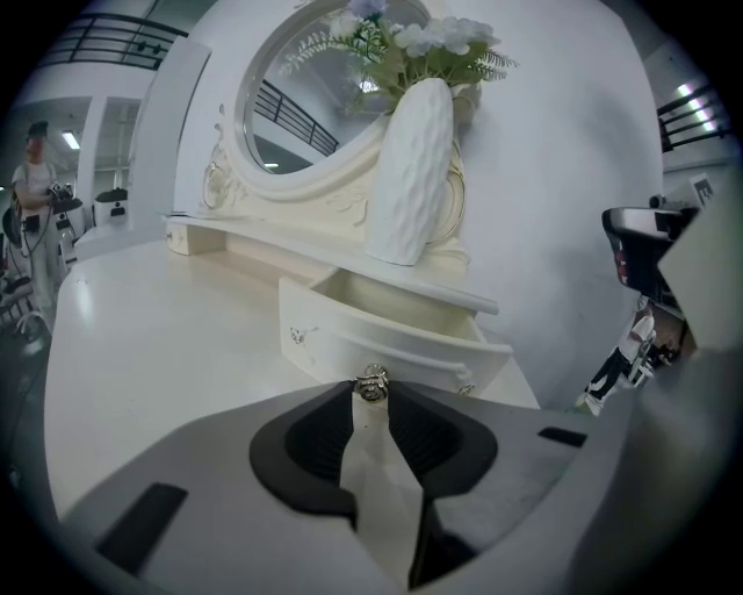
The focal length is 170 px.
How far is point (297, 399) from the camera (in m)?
0.063
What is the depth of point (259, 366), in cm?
13.3
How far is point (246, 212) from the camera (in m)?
0.335
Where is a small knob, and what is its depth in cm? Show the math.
Position in the image: (372, 384)
Edge pixels: (362, 398), (386, 371)
Size in pixels = √((386 - 362)² + (398 - 371)²) = 36 px
Actual size ≈ 2.0 cm
Distance from the camera = focal length × actual size / size in pixels = 170 × 2.0 / 36 = 9.4 cm
